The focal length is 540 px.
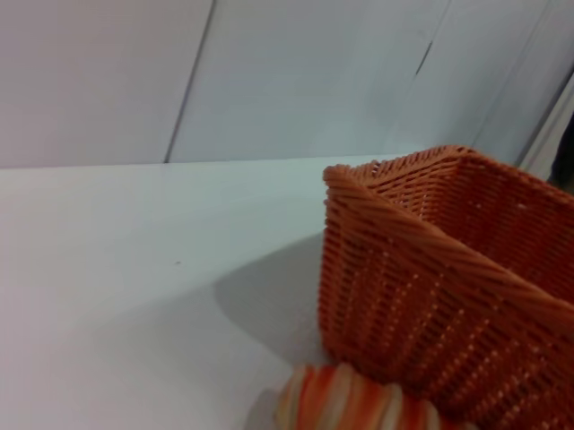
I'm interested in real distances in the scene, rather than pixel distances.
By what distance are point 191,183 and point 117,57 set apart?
0.13m

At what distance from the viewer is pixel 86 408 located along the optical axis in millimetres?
258

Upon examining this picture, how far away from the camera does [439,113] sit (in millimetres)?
895

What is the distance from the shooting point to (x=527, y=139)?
4.456ft

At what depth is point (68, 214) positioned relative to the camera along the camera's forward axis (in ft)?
1.27

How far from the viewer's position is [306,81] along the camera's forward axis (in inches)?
23.25

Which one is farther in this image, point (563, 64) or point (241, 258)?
point (563, 64)

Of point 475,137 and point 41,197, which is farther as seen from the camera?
point 475,137

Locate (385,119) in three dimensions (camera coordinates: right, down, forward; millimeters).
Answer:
(147, -139, 775)

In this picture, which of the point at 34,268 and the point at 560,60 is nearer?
the point at 34,268

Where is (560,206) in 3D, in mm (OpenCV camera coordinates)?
(231, -9, 456)

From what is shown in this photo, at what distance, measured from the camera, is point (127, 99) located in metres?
0.44

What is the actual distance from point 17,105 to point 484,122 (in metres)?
0.91

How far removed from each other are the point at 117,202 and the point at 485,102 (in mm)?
800

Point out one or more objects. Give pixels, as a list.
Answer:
- bread (359, 403)
- basket (449, 278)

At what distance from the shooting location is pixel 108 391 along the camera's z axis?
10.66 inches

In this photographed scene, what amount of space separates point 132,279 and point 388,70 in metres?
0.48

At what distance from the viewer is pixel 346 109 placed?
68.5 cm
